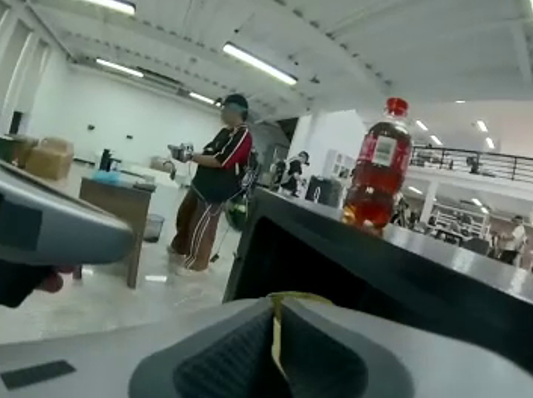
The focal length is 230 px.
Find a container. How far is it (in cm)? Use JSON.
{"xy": [370, 168], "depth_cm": 25.3}
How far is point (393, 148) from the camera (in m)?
0.238
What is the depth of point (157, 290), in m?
1.544
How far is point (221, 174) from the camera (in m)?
1.921
